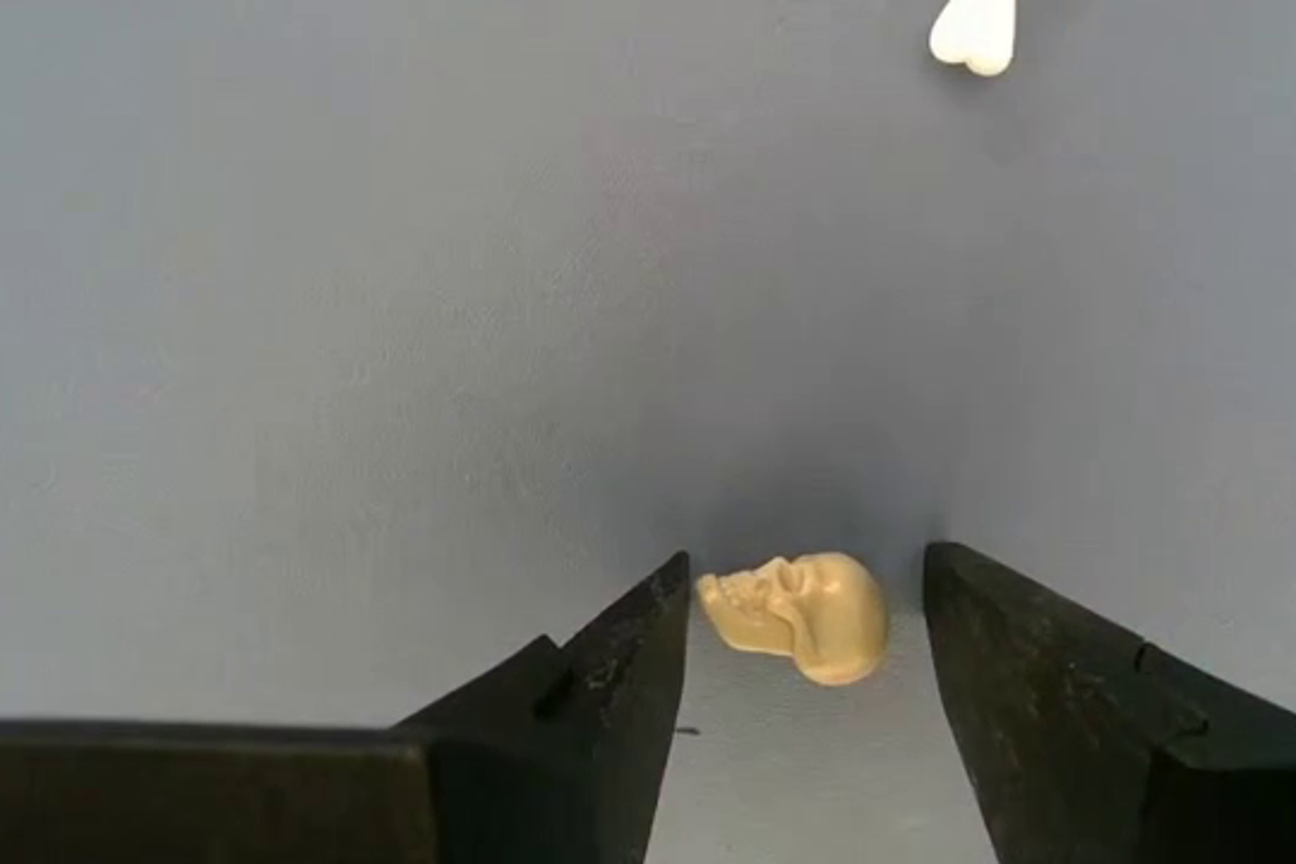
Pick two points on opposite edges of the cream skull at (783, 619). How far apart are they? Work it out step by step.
Physical span ≈ 2.3 cm
Edges: (709, 619), (886, 619)
Span in pixels = 886 − 709 = 177 px
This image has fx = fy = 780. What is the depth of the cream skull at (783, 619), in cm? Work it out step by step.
Depth = focal length × physical span / span in pixels = 780 × 2.3 / 177 = 10.1 cm
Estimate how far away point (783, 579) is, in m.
0.101
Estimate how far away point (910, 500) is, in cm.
10.4
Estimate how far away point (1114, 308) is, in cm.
9.7
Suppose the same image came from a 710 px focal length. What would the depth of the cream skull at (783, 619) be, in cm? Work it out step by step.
Depth = focal length × physical span / span in pixels = 710 × 2.3 / 177 = 9.2 cm
